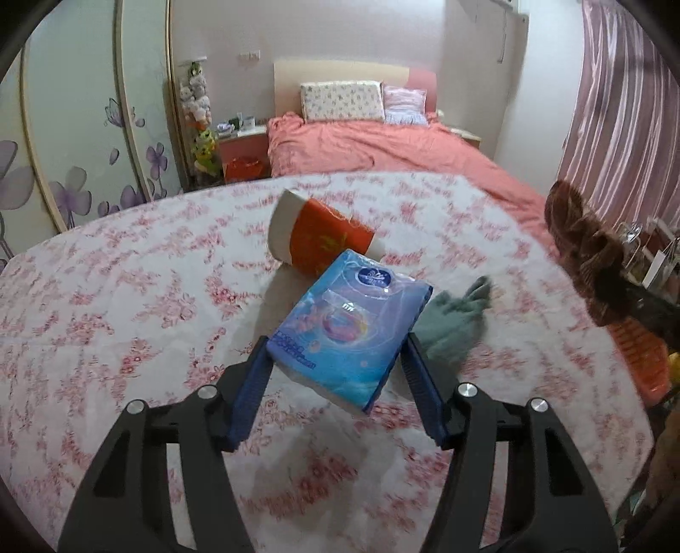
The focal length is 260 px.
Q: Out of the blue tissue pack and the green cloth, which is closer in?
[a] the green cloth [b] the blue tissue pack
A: b
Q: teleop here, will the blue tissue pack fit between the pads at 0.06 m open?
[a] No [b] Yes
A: b
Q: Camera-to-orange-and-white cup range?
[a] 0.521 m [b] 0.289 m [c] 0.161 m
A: c
